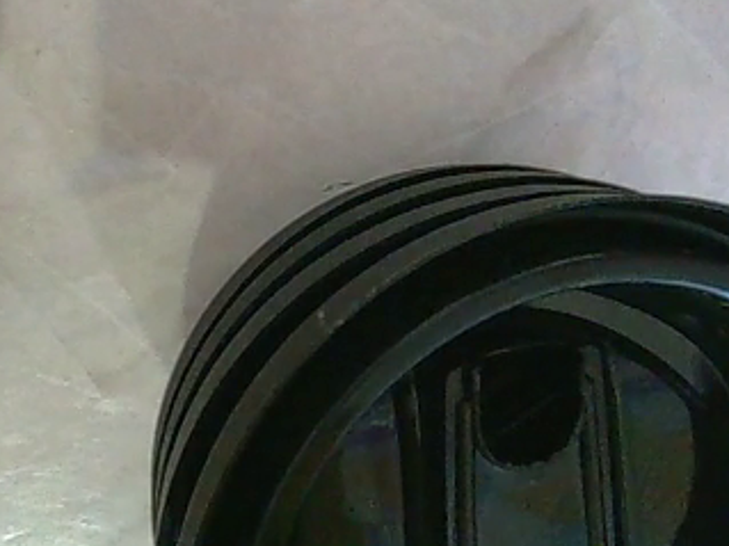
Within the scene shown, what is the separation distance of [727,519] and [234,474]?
0.076 metres

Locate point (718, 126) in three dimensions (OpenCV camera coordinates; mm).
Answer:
(55, -23, 150)

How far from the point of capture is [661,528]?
5.10 inches

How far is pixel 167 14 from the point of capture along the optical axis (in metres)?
0.130

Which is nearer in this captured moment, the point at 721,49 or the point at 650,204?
the point at 650,204

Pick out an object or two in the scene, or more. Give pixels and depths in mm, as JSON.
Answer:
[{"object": "black lids", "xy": [581, 430], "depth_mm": 121}]

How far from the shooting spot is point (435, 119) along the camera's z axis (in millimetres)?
141

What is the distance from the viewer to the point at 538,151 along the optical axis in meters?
0.146

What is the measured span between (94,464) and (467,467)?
0.221 feet

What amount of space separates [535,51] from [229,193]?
51 millimetres

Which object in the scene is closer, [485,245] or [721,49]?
[485,245]

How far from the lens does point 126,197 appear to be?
0.444ft

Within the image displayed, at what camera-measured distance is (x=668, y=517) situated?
0.129 m

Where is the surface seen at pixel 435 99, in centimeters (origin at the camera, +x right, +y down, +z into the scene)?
(1.0, -2.7, 14.0)

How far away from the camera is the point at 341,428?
83 mm

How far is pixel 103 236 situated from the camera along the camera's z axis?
0.447 ft

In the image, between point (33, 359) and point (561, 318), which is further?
point (33, 359)
